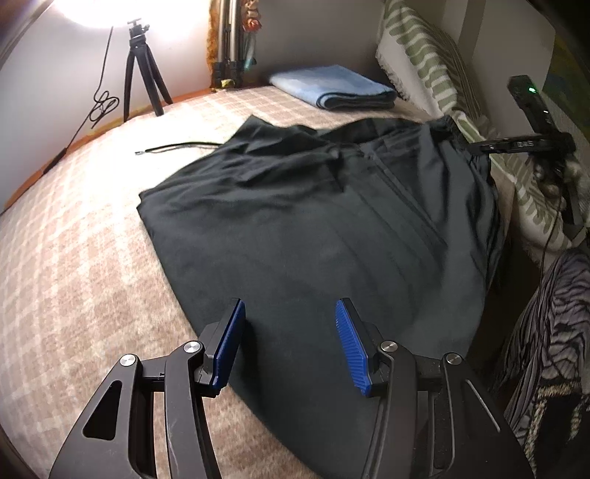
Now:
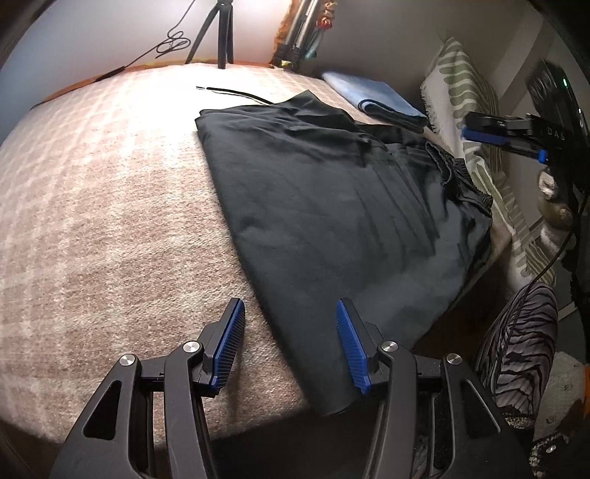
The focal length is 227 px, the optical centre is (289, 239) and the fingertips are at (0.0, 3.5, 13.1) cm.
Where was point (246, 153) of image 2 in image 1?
[199, 240]
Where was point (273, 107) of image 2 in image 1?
[218, 154]
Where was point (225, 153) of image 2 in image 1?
[175, 255]
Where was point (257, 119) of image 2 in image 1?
[201, 184]
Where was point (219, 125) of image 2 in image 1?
[160, 213]
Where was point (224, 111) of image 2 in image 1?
[162, 187]
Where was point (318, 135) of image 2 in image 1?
[277, 173]
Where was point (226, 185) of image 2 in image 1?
[184, 303]
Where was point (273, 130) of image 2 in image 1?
[223, 190]
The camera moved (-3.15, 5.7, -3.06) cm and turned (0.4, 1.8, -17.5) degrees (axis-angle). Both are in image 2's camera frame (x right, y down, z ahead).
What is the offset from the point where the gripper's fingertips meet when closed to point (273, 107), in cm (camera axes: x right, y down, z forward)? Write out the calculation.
Same point in image 1: (218, 154)
Lens distortion: large, but it has little effect on this depth
Corrected for the turn = (218, 154) rotated by (-0.4, -1.8, 17.5) degrees = (239, 136)
Disparity in x = 239 − 273 = -34 px
Pixels from centre = 239 − 289 = -50 px
Depth = (focal length × move right − pixels from centre × move ahead) / disparity = (227 × (-3.15) − (-50) × (-3.06)) / (-34) = (-715.05 − 153) / (-34) = -868.05 / (-34) = 25.5 cm
Right of the camera ≈ -2.1 cm
Down from the camera ≈ -16.8 cm
Offset = (right, down, depth) − fingertips = (-2.1, -16.8, 25.5) − (0.0, 3.5, 13.1) = (-2.1, -20.3, 12.4) cm
Between the fingers? no
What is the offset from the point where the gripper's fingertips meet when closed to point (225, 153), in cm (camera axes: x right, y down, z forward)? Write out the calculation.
Same point in image 1: (175, 255)
Lens distortion: small
Corrected for the turn = (175, 255) rotated by (-0.4, -1.8, 17.5) degrees = (166, 220)
Disparity in y = 220 − 153 = 67 px
Pixels from centre = 220 − 239 = -19 px
Depth = (focal length × move down − pixels from centre × move ahead) / disparity = (227 × 5.7 − (-19) × (-3.06)) / 67 = (1293.9 − 58.14) / 67 = 1235.76 / 67 = 18.4 cm
Right of the camera ≈ -5.7 cm
Down from the camera ≈ -7.5 cm
Offset = (right, down, depth) − fingertips = (-5.7, -7.5, 18.4) − (0.0, 3.5, 13.1) = (-5.7, -11.0, 5.3) cm
Between the fingers? no
